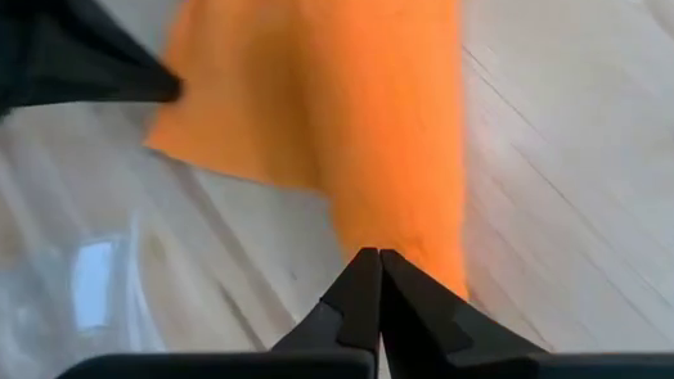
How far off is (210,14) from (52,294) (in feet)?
0.672

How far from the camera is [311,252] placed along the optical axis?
7.16 inches

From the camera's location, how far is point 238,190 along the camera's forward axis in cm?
19.8

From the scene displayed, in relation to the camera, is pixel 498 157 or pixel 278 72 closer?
pixel 498 157

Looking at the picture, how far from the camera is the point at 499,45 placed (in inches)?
5.81

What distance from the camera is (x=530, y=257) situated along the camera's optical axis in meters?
0.145

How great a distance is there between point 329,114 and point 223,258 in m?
0.091

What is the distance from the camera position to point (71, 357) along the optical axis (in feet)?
0.839

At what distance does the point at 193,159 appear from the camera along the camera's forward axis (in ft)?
0.684

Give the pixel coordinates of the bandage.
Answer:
(359, 103)

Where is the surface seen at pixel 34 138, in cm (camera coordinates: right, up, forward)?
(-19.6, 3.3, 26.8)

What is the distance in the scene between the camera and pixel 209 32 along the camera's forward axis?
0.198 meters

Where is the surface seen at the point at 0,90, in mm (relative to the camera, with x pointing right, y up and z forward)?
(-113, 33, 139)

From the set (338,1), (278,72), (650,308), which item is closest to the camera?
(650,308)

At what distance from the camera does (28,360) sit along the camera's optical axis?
0.276 meters

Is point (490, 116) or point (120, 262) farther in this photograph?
point (120, 262)

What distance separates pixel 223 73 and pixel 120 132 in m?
0.079

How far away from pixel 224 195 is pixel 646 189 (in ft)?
0.554
